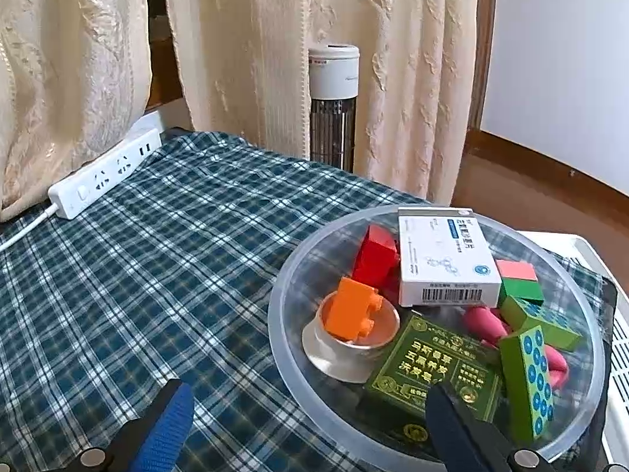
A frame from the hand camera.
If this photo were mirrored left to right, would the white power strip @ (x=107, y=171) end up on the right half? Yes.
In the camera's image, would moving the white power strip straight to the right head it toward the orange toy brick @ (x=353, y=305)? Yes.
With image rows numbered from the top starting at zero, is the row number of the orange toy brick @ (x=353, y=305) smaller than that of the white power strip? No.
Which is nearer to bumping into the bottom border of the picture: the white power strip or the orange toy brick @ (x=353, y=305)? The orange toy brick.
